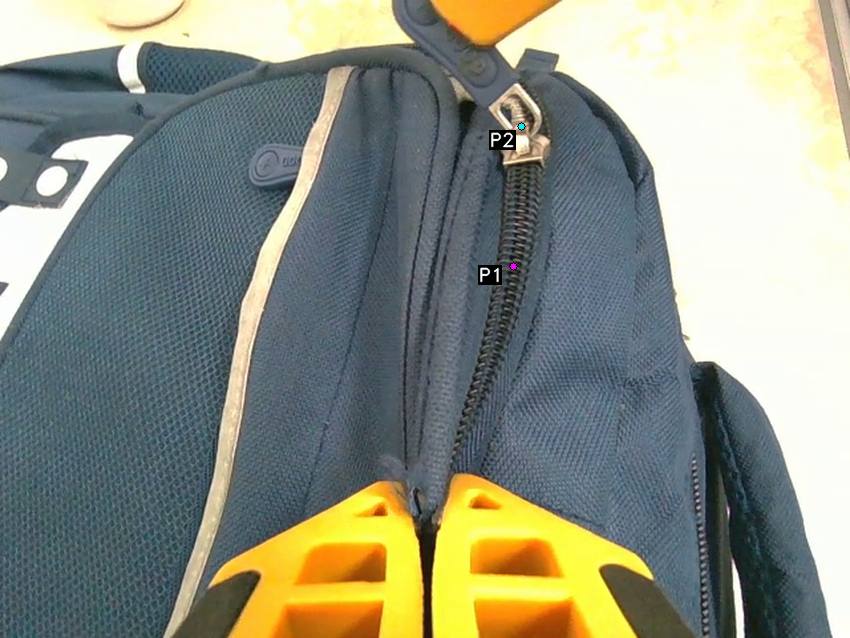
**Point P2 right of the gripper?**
Yes.

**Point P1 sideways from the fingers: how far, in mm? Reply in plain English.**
Measured left/right from the fingertips, point P1 sits 17 mm right.

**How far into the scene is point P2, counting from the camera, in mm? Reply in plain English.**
From the lens, point P2 is about 110 mm away.

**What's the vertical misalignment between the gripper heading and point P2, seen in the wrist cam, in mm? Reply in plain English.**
On the wrist cam picture, point P2 is away from where the fingers aim, vertically, by 60 mm up.

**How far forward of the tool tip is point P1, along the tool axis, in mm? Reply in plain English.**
In the gripper's forward direction, the gap from the tips to point P1 measures 27 mm.

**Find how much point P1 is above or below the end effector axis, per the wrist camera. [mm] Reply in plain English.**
In the wrist camera image, the vertical offset of point P1 from the gripper's pointing line is 36 mm up.

